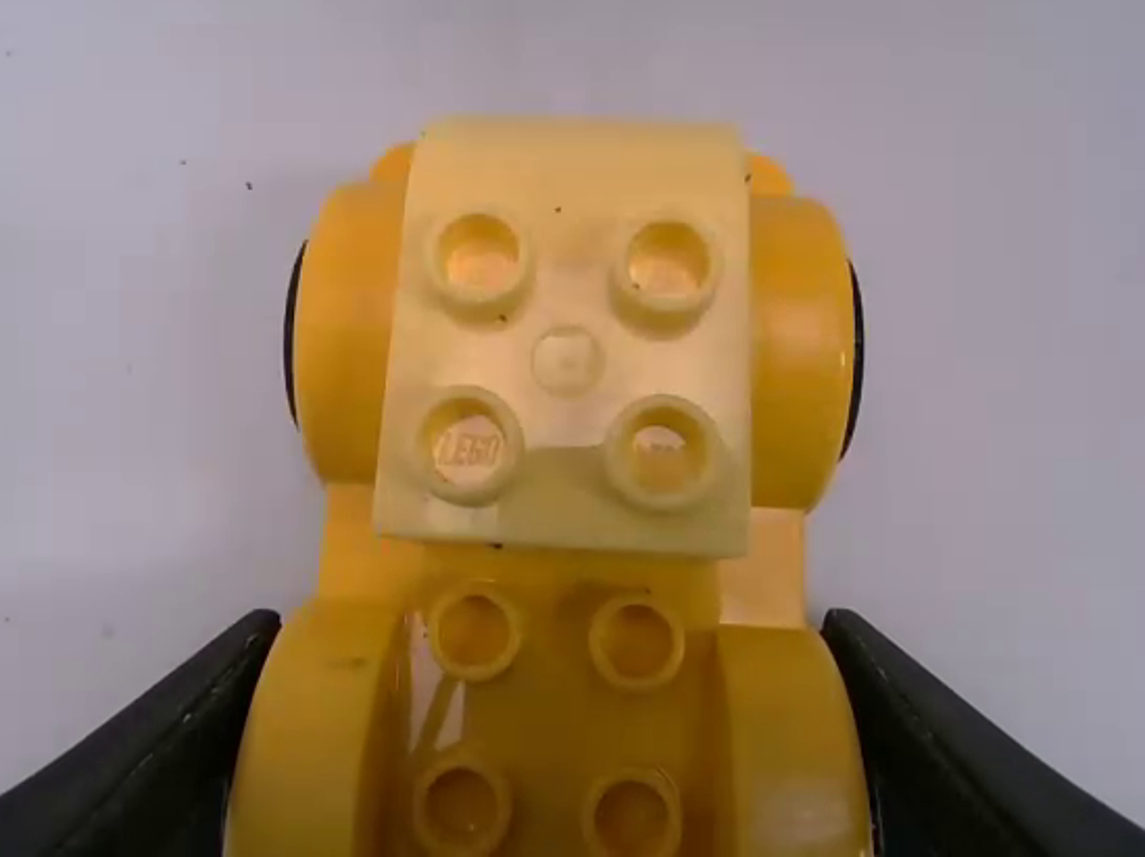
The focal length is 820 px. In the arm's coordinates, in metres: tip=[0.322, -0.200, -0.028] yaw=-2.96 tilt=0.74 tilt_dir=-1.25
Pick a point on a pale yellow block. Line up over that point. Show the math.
Pale yellow block: pixel (566, 363)
Going straight down, the gripper lands at: (541, 659)
Error right in the picture ≈ 0.006 m
Error up in the picture ≈ 0.026 m
Picture right, in the arm's axes = (cos(yaw), sin(yaw)) = (cos(-2.96), sin(-2.96)) = (-0.984, -0.181)
Picture up, in the arm's axes = (-sin(yaw), cos(yaw)) = (0.181, -0.984)
Move = error right × picture right + error up × picture up = 0.006 × (-0.984, -0.181) + 0.026 × (0.181, -0.984) = (-0.001, -0.027) m
Target = tip + move = (0.322, -0.200) + (-0.001, -0.027) = (0.321, -0.227) m
Distance to move = √((-0.001)² + (-0.027)²) = 0.027 m
Lined up already (within 0.02 m)? 0.027 ≥ 0.02, so no
